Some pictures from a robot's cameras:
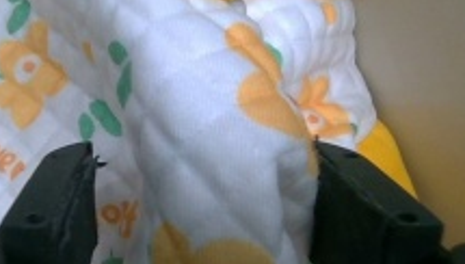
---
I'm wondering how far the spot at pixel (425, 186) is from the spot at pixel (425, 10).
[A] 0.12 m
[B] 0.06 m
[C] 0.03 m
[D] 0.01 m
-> [B]
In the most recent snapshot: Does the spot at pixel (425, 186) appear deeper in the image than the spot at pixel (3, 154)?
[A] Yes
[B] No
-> [A]
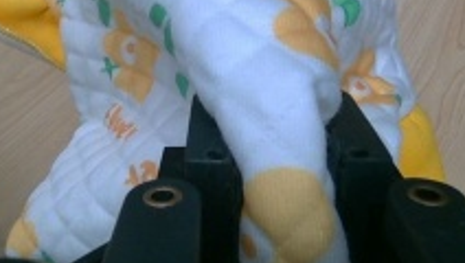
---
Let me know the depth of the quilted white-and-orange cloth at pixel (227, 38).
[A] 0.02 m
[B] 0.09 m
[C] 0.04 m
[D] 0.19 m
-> [B]
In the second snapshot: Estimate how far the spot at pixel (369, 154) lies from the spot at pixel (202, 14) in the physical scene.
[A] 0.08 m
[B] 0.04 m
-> [B]
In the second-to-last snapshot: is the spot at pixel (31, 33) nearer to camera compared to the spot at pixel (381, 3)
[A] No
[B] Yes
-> [B]
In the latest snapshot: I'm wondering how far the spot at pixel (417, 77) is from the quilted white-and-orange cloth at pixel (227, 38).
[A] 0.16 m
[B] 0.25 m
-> [B]
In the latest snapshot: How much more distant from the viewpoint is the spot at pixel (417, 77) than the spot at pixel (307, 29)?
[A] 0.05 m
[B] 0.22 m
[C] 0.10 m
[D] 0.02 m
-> [B]
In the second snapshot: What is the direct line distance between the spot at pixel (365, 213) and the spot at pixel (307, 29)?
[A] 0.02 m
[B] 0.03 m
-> [B]
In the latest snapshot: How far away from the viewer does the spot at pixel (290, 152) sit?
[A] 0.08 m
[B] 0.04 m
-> [A]
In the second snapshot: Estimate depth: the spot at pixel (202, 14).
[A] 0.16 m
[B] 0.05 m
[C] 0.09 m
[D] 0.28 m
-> [C]
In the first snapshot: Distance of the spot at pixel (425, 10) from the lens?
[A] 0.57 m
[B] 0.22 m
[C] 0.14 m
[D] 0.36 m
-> [C]
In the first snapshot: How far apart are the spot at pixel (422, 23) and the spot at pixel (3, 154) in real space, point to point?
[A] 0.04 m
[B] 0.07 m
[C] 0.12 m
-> [C]
